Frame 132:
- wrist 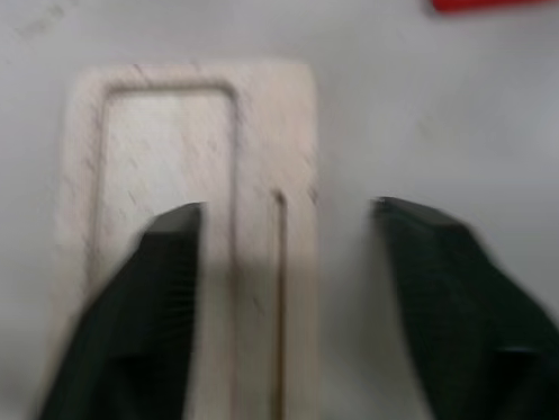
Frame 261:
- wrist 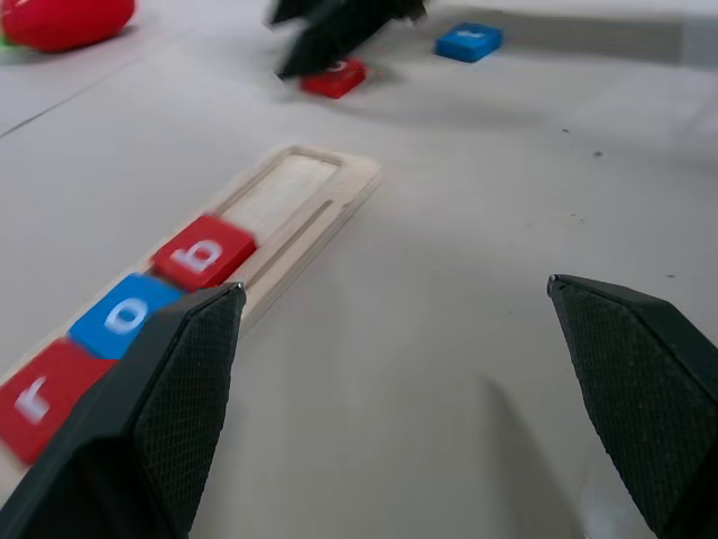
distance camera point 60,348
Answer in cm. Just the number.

14.1

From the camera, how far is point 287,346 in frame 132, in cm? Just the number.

9.3

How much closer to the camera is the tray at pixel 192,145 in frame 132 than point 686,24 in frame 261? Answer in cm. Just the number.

16.1

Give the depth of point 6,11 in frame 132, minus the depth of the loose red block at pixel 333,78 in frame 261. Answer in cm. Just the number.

-14.1

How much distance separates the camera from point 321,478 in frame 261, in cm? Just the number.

11.4

